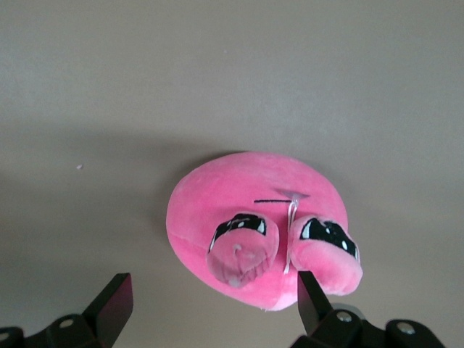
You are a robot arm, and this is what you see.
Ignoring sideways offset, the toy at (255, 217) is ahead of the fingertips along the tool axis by 0.045 m.
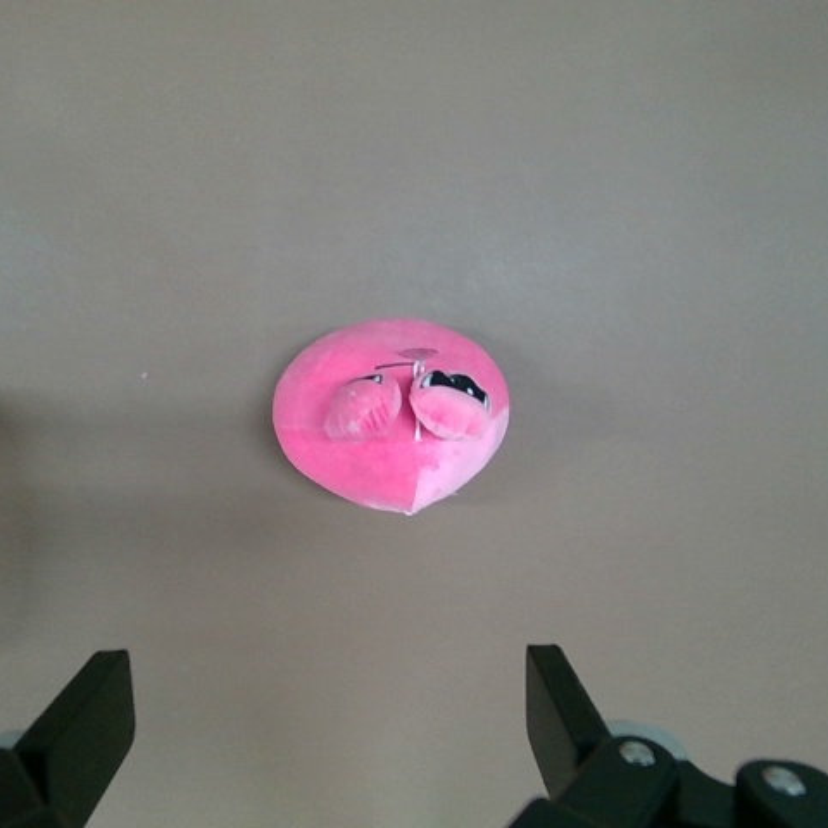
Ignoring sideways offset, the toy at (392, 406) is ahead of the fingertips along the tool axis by 0.284 m.
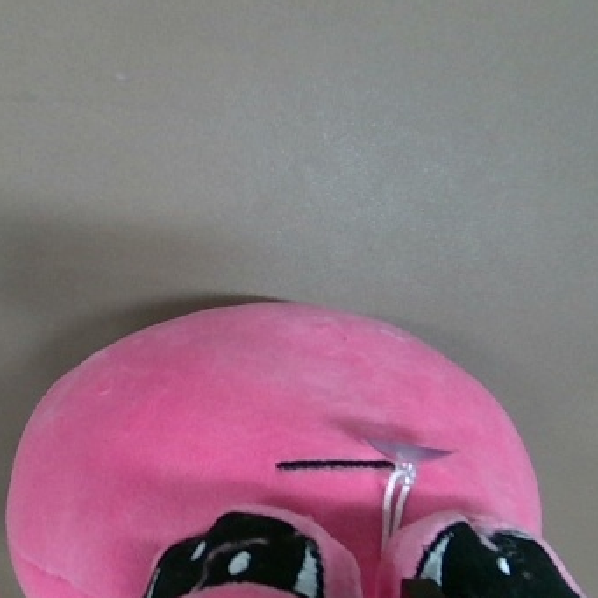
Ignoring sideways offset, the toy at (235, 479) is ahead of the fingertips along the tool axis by 0.020 m.
